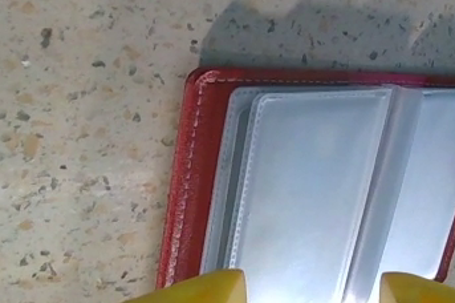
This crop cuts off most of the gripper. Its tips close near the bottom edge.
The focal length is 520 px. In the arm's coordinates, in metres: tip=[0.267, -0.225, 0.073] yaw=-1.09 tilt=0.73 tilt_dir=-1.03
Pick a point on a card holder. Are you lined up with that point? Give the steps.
Card holder: at (332, 189)
Going straight down, the gripper lands at: (155, 164)
Error right in the image ≈ 0.054 m
Error up in the image ≈ -0.026 m
Image right, in the arm's axes = (cos(yaw), sin(yaw)) = (cos(-1.09), sin(-1.09)) = (0.462, -0.887)
Image up, in the arm's axes = (-sin(yaw), cos(yaw)) = (0.887, 0.462)
Move = error right × image right + error up × image up = 0.054 × (0.462, -0.887) + (-0.026) × (0.887, 0.462) = (0.002, -0.060) m
New position = tip + move = (0.267, -0.225) + (0.002, -0.060) = (0.269, -0.285) m
Distance to move = √(0.002² + (-0.060)²) = 0.060 m
Lined up (within 0.02 m)? 0.060 ≥ 0.02, so no
